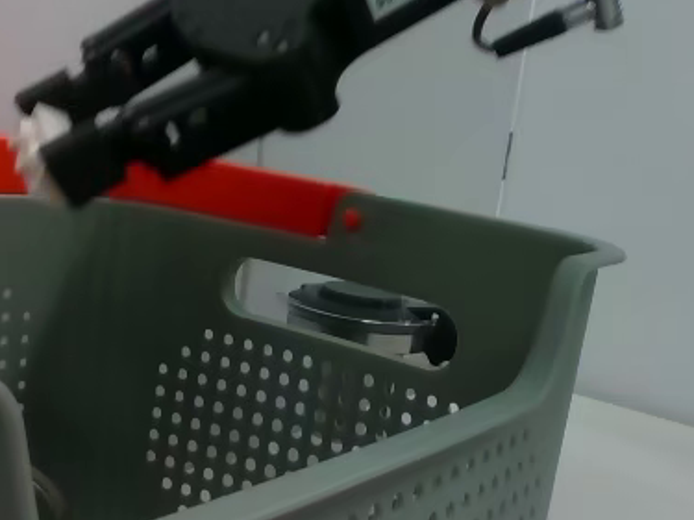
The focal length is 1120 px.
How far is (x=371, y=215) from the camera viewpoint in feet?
1.465

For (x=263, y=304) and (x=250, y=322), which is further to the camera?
(x=263, y=304)

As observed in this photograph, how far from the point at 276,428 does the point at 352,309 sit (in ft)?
0.443

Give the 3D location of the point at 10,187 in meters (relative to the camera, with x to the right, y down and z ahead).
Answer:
(-0.136, -0.029, 0.459)

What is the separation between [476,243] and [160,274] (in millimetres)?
148

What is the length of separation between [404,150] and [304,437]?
52.3 cm

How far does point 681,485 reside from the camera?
2.419 feet

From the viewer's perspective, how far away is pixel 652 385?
2.982ft

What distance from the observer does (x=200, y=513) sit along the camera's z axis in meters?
0.202

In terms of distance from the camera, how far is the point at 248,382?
0.477 meters

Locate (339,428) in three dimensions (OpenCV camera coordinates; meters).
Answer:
(-0.003, 0.068, 0.457)

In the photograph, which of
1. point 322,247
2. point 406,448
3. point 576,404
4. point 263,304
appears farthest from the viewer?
point 576,404

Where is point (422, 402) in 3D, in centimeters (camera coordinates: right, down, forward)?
(2.9, 5.5, 43.7)

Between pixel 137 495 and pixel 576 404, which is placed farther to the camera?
pixel 576 404

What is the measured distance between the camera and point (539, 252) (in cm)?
40.5

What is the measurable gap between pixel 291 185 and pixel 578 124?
1.677ft

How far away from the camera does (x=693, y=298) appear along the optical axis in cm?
88.5

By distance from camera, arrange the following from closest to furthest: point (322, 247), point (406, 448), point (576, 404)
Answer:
1. point (406, 448)
2. point (322, 247)
3. point (576, 404)

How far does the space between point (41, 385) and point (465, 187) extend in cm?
52.3

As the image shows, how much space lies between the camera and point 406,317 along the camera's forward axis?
597 mm

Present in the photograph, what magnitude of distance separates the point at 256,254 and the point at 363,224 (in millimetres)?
53

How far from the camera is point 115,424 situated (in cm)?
49.9

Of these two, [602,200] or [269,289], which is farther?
[602,200]
